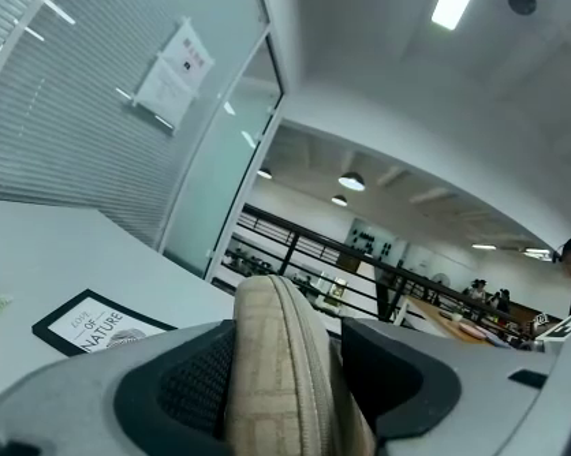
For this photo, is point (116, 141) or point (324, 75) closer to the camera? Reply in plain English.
Point (116, 141) is closer to the camera.

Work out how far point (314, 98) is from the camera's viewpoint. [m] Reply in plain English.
I'd estimate 2.24 m.

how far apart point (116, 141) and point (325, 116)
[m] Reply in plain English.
Estimated: 2.15 m.

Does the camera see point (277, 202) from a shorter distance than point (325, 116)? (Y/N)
N

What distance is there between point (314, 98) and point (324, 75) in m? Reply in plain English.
0.38 m

